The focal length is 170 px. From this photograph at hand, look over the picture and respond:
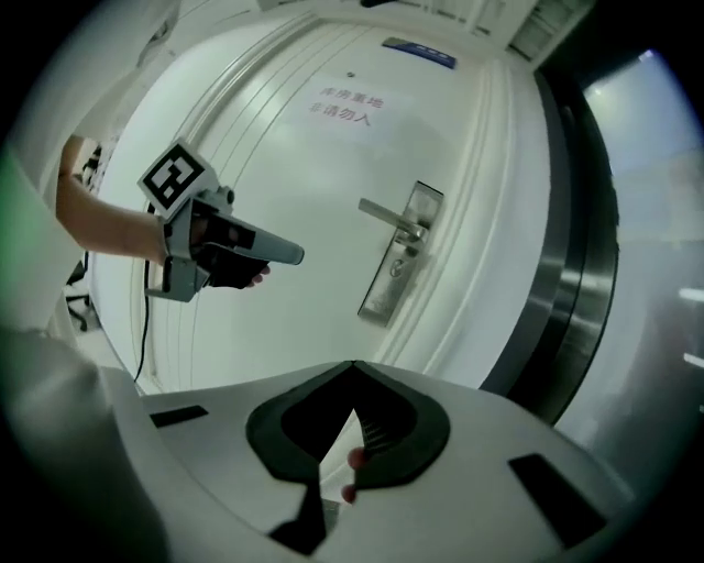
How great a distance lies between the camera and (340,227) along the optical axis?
0.354 m

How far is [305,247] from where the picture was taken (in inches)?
14.18

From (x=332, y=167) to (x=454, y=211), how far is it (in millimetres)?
292

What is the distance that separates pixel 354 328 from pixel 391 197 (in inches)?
12.09

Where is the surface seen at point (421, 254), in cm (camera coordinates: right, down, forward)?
(14.8, -5.6, 34.4)

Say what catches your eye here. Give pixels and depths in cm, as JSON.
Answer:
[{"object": "lock cylinder", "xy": [408, 261], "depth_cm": 34.4}]

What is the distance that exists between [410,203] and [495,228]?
196mm

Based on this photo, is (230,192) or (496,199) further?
(496,199)

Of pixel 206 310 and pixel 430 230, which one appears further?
pixel 206 310

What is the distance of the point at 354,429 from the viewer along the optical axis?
0.351m

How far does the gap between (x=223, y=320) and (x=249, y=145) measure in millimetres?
493

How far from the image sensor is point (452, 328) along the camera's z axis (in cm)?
30.6

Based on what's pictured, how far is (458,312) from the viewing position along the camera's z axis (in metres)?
0.304

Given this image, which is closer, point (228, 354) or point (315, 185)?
point (315, 185)

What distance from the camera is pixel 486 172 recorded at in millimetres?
286

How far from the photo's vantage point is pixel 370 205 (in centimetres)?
27.9

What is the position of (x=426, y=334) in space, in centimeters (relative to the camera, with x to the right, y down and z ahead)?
(15.2, 11.5, 32.2)

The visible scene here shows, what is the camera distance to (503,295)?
0.311 metres
